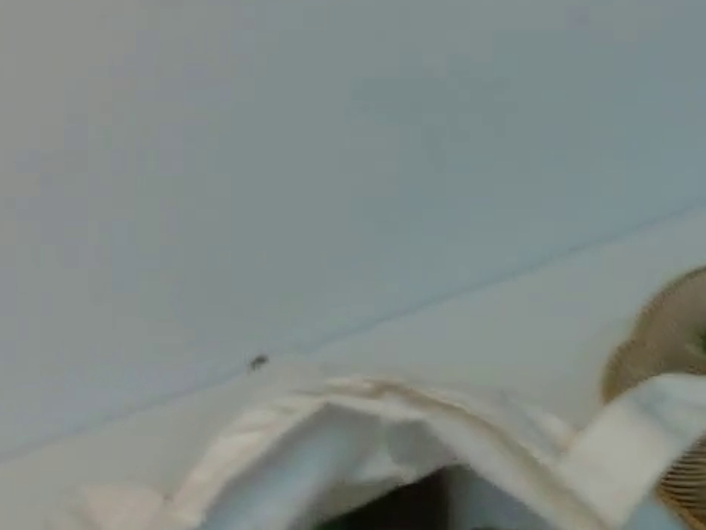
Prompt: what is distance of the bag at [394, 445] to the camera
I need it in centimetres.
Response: approximately 43.4 cm

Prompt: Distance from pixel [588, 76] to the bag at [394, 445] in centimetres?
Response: approximately 31.2 cm

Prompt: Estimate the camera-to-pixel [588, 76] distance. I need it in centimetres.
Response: approximately 68.4 cm

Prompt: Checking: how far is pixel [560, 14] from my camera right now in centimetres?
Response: approximately 65.7 cm

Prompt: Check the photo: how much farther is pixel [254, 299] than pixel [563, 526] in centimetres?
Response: approximately 26.5 cm

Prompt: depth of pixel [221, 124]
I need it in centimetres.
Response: approximately 60.8 cm

